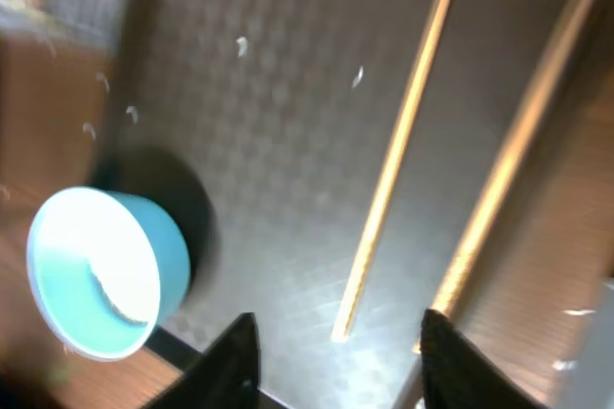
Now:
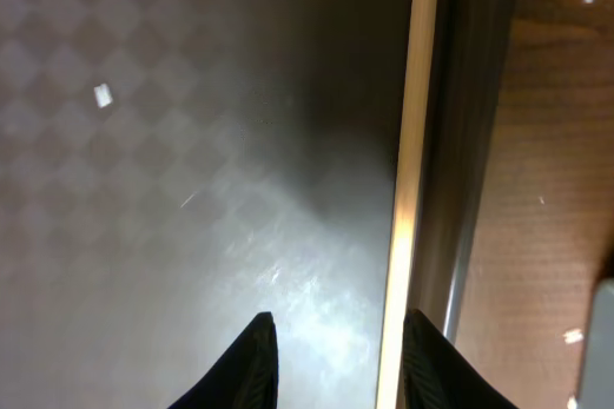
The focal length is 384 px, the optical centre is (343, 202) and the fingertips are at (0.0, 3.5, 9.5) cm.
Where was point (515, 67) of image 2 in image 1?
[585, 132]
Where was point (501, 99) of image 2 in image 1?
[571, 148]
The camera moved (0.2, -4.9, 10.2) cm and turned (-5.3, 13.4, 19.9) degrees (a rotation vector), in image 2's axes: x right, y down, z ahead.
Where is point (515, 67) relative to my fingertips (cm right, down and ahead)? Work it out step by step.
In image 1: (585, 132)
Lens distortion: small
With the camera's turn undone = (585, 132) rotated by (5.3, -13.4, -19.9) degrees = (441, 46)
Shift in x = 441 - 515 = -74 px
Pixels from centre = 441 - 343 = 98 px
Depth = (focal length * move right - pixels from centre * move ahead) / shift = (384 * 0.2 - 98 * 10.2) / (-74) = (76.8 - 999.6) / (-74) = -922.8 / (-74) = 12.5 cm
Right of the camera = (x - centre x) * depth / focal length = (515 - 343) * 12.5 / 384 = 5.6 cm
Down from the camera = (y - centre y) * depth / focal length = (67 - 202) * 12.5 / 384 = -4.4 cm
From the fingertips = (right, down, depth) - fingertips = (5.6, -4.4, 12.5) - (0.0, 3.5, 9.5) = (5.6, -7.9, 3.0) cm
Between the fingers? no
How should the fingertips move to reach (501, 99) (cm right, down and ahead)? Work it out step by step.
In image 1: (571, 148)
Lens distortion: small
With the camera's turn undone = (571, 148) rotated by (5.3, -13.4, -19.9) degrees = (434, 64)
Shift in x = 434 - 501 = -67 px
Pixels from centre = 434 - 343 = 91 px
Depth = (focal length * move right - pixels from centre * move ahead) / shift = (384 * 0.2 - 91 * 10.2) / (-67) = (76.8 - 928.2) / (-67) = -851.4 / (-67) = 12.7 cm
Right of the camera = (x - centre x) * depth / focal length = (501 - 343) * 12.7 / 384 = 5.2 cm
Down from the camera = (y - centre y) * depth / focal length = (99 - 202) * 12.7 / 384 = -3.4 cm
From the fingertips = (right, down, depth) - fingertips = (5.2, -3.4, 12.7) - (0.0, 3.5, 9.5) = (5.2, -6.9, 3.2) cm
Between the fingers? no
